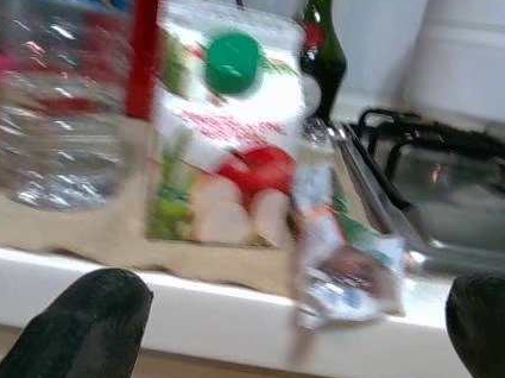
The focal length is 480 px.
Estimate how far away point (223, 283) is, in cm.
20.7
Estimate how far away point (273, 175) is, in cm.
22.5
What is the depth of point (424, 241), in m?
0.25
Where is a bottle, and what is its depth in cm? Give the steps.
Pixel: (63, 33)
Endpoints: (1, 91), (125, 91)
Apparent size = 125 - 1 = 124 px
Physical size ≈ 5.9 cm
Distance = focal length * physical size / apparent size = 480 * 5.9 / 124 = 22.8 cm
